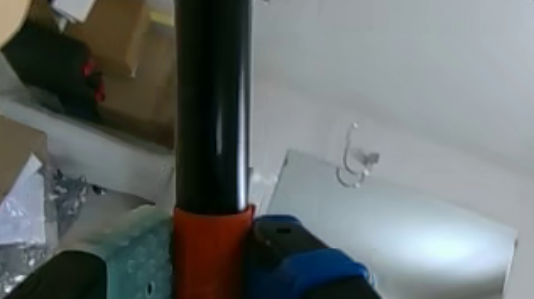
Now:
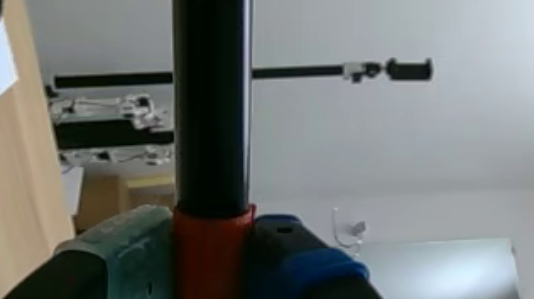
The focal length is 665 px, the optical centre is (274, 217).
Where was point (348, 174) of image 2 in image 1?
[384, 98]
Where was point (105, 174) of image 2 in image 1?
out of view
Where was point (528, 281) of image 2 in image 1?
[517, 278]
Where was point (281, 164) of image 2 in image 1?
[319, 58]
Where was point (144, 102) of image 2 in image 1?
out of view
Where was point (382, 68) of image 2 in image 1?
out of view
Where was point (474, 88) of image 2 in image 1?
out of view
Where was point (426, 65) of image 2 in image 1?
out of view
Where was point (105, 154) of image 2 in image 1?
out of view
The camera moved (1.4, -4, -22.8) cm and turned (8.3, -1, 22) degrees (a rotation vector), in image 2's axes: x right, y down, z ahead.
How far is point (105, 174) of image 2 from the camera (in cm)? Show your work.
Same point in image 1: out of view, so can't triangulate
Depth ~ 236.3 cm
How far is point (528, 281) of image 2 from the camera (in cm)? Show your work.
Same point in image 1: (517, 278)
Lens distortion: small
Without the rotation = (517, 278) rotated by (-8.3, 1, -22) degrees = (557, 275)
Parallax in x = 557 - 528 = 29 px
Pixels from centre = 557 - 274 = 283 px
Depth = (focal length * move right - pixels from centre * move ahead) / parallax = (665 * 1.4 - 283 * (-22.8)) / 29 = (931 - (-6452.4)) / 29 = 7383.4 / 29 = 254.6 cm
